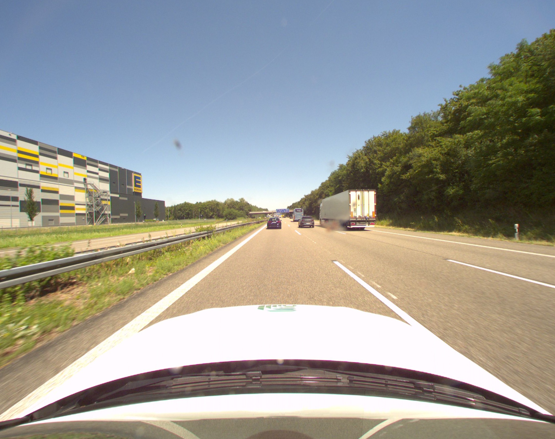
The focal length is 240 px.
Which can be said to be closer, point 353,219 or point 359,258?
point 359,258

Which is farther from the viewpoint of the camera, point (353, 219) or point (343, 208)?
point (343, 208)

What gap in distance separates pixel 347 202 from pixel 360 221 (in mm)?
2301

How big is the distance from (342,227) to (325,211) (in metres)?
8.58

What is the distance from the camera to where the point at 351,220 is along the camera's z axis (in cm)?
2258

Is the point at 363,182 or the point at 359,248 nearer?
the point at 359,248

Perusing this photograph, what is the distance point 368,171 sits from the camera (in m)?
45.4

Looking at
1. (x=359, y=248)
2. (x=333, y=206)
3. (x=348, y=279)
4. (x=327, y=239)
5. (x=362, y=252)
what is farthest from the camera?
(x=333, y=206)

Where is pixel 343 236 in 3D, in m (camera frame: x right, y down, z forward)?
(4.78, 1.21, 17.35)

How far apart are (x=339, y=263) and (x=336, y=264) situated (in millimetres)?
253

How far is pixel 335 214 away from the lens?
93.5 ft

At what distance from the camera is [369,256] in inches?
350

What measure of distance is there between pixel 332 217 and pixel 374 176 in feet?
63.9

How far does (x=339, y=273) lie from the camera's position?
20.6ft

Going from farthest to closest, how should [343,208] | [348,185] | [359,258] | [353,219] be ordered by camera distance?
[348,185], [343,208], [353,219], [359,258]

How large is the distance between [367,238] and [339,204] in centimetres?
1103

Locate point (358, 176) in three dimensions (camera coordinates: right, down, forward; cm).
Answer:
(1586, -839, 4673)

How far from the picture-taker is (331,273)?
252 inches

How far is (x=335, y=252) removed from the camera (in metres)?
9.80

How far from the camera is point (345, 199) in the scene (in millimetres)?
24229

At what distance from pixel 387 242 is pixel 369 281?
861cm

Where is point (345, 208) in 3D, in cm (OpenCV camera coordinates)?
(688, -109, 2424)

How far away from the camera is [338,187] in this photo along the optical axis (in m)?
64.8
